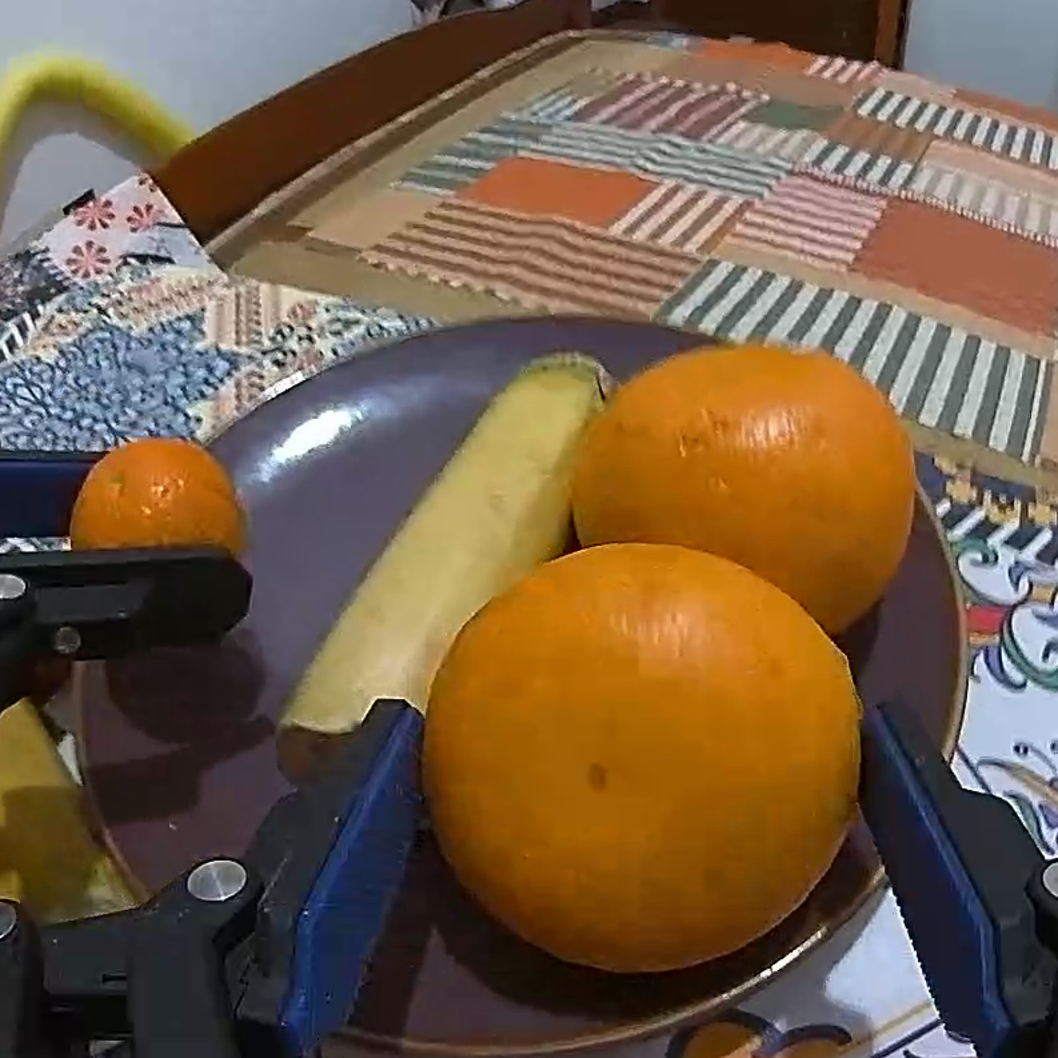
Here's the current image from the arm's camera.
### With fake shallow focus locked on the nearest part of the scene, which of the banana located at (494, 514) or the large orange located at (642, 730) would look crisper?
The large orange.

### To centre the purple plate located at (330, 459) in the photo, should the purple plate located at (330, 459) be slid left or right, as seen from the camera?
Right.

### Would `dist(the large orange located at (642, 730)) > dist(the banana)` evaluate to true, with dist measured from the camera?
No.

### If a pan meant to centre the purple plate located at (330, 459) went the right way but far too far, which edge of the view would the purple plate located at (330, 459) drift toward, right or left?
Right.

